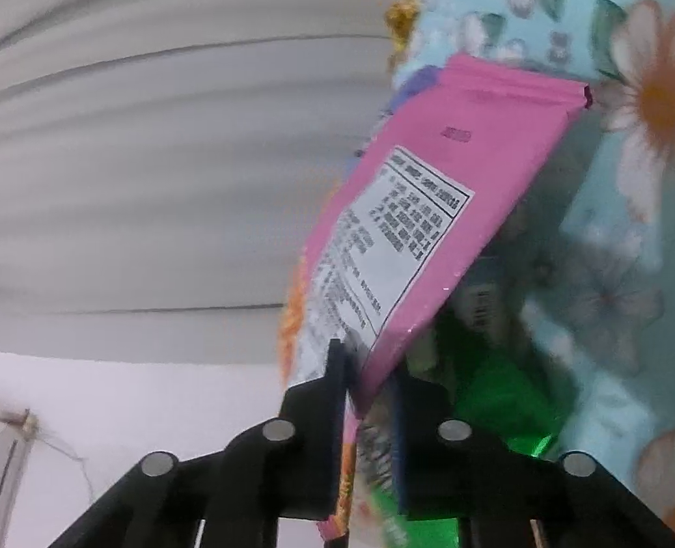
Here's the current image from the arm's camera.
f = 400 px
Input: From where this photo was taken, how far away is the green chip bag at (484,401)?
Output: 14.2 centimetres
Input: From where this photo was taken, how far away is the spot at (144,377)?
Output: 126.2 centimetres
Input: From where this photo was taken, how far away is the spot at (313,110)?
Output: 111.0 centimetres
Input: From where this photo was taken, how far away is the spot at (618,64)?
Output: 8.9 centimetres
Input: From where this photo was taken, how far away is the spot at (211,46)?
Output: 96.8 centimetres
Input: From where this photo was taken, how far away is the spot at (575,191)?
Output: 12.4 centimetres
